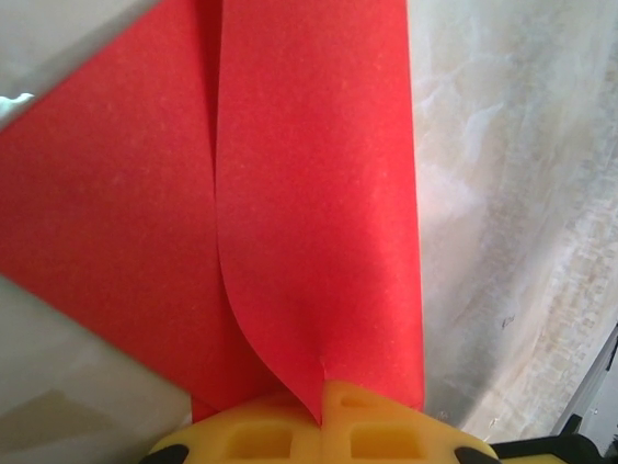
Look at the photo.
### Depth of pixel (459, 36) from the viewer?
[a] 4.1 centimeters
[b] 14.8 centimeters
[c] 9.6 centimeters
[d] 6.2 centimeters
[c] 9.6 centimeters

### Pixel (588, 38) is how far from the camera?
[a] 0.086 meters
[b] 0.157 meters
[b] 0.157 meters

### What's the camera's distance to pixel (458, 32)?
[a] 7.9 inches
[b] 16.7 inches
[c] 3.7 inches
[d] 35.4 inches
[c] 3.7 inches

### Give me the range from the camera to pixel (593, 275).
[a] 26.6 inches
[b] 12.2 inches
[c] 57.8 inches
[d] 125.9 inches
[b] 12.2 inches

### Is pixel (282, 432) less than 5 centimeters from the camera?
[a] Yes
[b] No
[b] No

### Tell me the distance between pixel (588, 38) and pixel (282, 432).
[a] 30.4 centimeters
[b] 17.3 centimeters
[b] 17.3 centimeters

